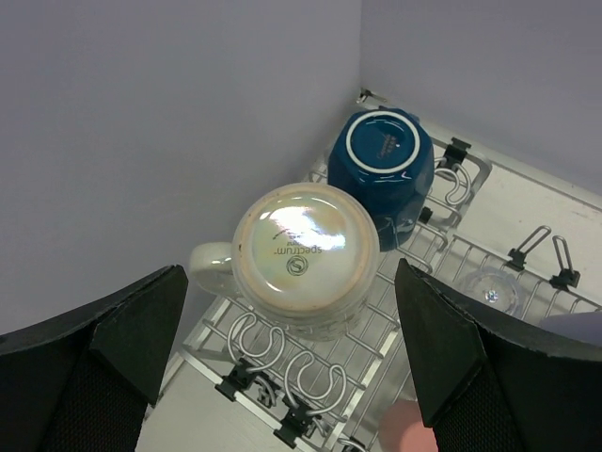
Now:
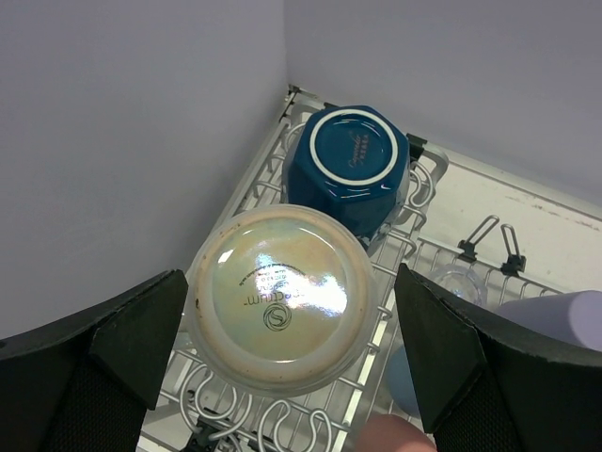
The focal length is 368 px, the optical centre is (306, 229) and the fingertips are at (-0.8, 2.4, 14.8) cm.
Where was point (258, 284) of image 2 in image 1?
[287, 240]
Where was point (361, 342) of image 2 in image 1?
[358, 295]
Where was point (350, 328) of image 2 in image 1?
[350, 280]
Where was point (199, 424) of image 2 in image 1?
[240, 360]
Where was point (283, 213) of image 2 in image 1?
[312, 188]
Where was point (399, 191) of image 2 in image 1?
[418, 182]
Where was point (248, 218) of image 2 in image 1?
[286, 190]
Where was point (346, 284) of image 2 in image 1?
[353, 247]
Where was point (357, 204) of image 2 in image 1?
[379, 189]
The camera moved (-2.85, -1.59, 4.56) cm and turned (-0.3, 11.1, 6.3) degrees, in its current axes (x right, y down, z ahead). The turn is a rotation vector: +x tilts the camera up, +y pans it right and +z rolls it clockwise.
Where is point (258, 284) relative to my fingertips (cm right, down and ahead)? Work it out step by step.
In image 1: (287, 240)
Lens distortion: small
Corrected for the turn = (287, 240) rotated by (0.3, -11.1, -6.3) degrees = (215, 244)
Disparity in x = 215 - 258 = -43 px
Pixels from centre = 215 - 306 = -91 px
Depth = (focal length * move right - pixels from centre * move ahead) / disparity = (368 * (-2.85) - (-91) * 4.56) / (-43) = (-1048.8 - (-414.96)) / (-43) = -633.84 / (-43) = 14.7 cm
Right of the camera = (x - centre x) * depth / focal length = (258 - 306) * 14.7 / 368 = -1.9 cm
Down from the camera = (y - centre y) * depth / focal length = (284 - 229) * 14.7 / 368 = 2.2 cm
From the fingertips = (right, down, depth) - fingertips = (-1.9, 2.2, 14.7) - (-0.8, 2.4, 14.8) = (-1.1, -0.2, -0.1) cm
Is that point where the fingertips would close? yes
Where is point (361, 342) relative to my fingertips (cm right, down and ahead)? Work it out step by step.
In image 1: (358, 295)
Lens distortion: small
Corrected for the turn = (358, 295) rotated by (0.3, -11.1, -6.3) degrees = (293, 290)
Disparity in x = 293 - 361 = -68 px
Pixels from centre = 293 - 306 = -13 px
Depth = (focal length * move right - pixels from centre * move ahead) / disparity = (368 * (-2.85) - (-13) * 4.56) / (-68) = (-1048.8 - (-59.28)) / (-68) = -989.52 / (-68) = 14.6 cm
Right of the camera = (x - centre x) * depth / focal length = (361 - 306) * 14.6 / 368 = 2.2 cm
Down from the camera = (y - centre y) * depth / focal length = (342 - 229) * 14.6 / 368 = 4.5 cm
From the fingertips = (right, down, depth) - fingertips = (2.2, 4.5, 14.6) - (-0.8, 2.4, 14.8) = (3.0, 2.1, -0.2) cm
Is that point where the fingertips would close? maybe
